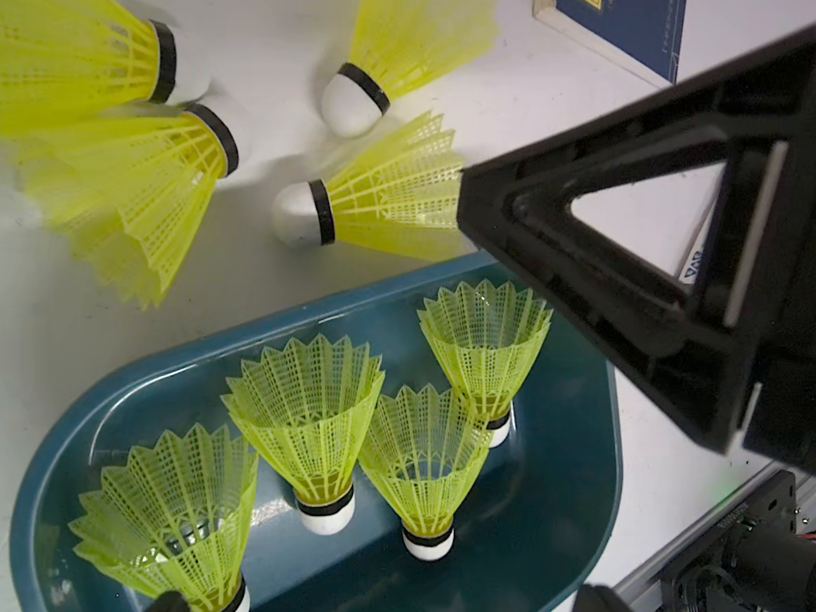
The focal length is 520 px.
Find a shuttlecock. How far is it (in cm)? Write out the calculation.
Position in the image: (303, 395)
Opposite edges: (229, 412), (361, 442)
Size in the image = sqrt((361 - 229)**2 + (442 - 412)**2) = 135 px
Physical size ~ 5.1 cm
Distance = focal length * physical size / size in the image = 520 * 5.1 / 135 = 19.6 cm
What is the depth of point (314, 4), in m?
0.227
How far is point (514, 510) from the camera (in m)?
0.295
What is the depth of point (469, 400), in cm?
25.6
